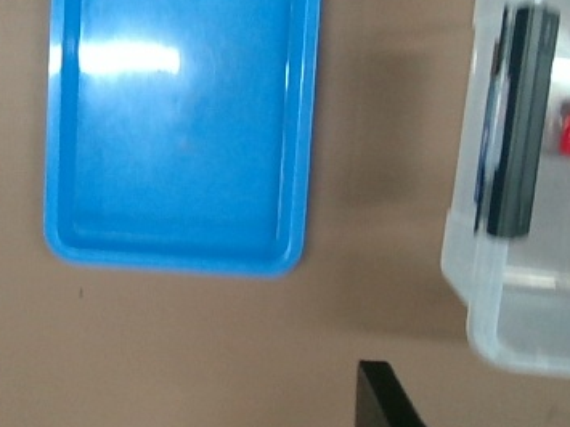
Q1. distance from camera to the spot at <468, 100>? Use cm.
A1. 65.5 cm.

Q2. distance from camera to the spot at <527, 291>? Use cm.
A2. 68.9 cm.

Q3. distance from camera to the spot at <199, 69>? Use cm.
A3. 62.7 cm.

